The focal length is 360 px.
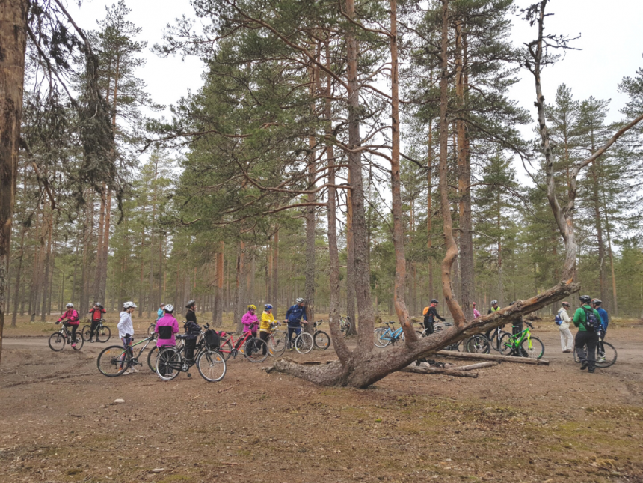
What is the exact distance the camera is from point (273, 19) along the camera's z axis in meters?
7.32

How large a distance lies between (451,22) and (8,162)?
10.7m

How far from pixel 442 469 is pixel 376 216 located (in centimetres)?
1197

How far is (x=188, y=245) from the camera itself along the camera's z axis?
72.7 feet

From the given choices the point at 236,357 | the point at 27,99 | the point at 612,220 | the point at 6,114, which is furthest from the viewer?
the point at 612,220

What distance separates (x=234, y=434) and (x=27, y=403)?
4.81 metres

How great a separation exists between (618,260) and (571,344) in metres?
38.6

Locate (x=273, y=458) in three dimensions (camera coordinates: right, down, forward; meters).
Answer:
(-0.54, 2.43, 4.06)

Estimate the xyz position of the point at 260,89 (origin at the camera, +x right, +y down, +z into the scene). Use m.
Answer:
(-1.47, -3.67, 8.76)

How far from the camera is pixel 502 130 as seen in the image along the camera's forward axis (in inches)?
447

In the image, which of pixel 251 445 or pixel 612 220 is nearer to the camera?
pixel 251 445

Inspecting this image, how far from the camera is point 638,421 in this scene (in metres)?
5.50

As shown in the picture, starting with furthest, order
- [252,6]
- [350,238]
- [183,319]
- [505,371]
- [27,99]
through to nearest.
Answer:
1. [183,319]
2. [350,238]
3. [505,371]
4. [252,6]
5. [27,99]

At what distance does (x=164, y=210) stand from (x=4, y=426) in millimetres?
4700

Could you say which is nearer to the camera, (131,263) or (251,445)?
(251,445)

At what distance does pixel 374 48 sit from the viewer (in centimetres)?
840

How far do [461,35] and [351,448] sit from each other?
10.6 metres

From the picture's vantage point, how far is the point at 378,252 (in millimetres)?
19203

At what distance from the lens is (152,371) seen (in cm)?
1050

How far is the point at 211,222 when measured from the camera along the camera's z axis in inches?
312

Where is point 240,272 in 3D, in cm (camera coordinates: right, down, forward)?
(-465, 180, 2075)

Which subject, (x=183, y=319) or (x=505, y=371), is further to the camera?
(x=183, y=319)

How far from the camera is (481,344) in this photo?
1283 centimetres
